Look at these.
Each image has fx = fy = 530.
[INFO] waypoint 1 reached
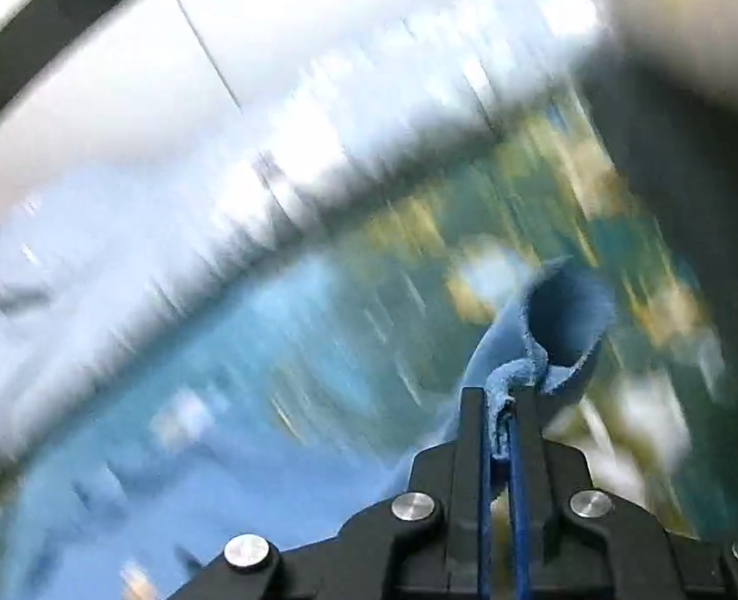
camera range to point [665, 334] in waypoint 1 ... 26 cm
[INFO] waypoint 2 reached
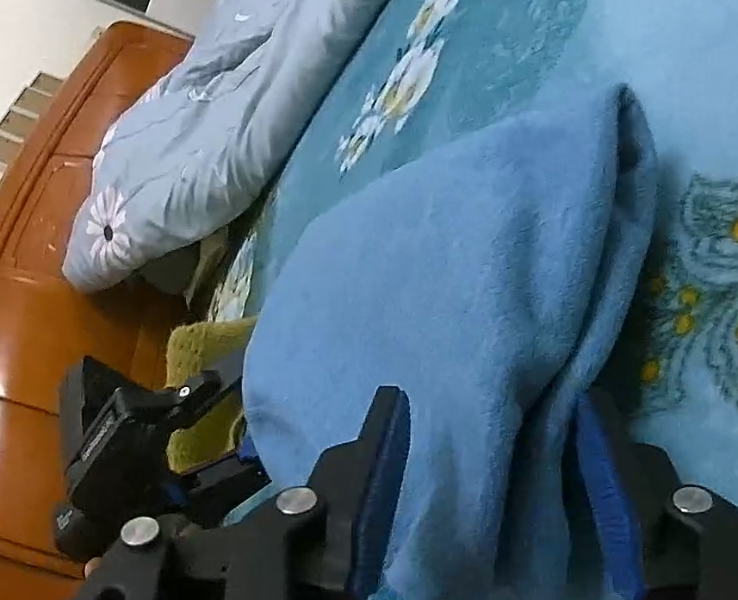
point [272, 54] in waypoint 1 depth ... 163 cm
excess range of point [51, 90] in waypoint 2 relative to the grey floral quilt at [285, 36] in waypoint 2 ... 69 cm
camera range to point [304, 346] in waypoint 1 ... 46 cm
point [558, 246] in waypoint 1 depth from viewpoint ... 37 cm
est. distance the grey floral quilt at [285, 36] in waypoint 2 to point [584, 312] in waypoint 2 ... 76 cm
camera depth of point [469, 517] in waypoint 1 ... 8 cm
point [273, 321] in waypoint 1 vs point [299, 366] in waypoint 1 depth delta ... 8 cm
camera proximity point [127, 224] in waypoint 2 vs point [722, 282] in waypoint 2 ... Point [722, 282] in waypoint 2
